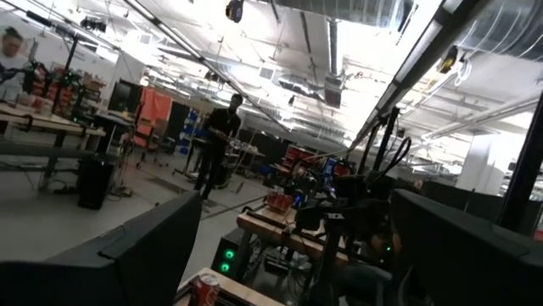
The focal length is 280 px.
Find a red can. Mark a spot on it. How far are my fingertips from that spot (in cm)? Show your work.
Where the fingertips would meet: pixel (298, 203), depth ≈ 11.0 cm
Red can: pixel (206, 281), depth ≈ 70.1 cm
Forward = object depth - fingertip depth = 70.1 - 11.0 = 59.1 cm
Right of the fingertips ≈ -18.1 cm
Down from the fingertips ≈ 30.4 cm
Total distance = √(forward² + right² + down²) = √(59.1² + (-18.1)² + 30.4²) = 68.9 cm
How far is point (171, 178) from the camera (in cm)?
556.5
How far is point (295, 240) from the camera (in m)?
1.806
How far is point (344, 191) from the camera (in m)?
0.556
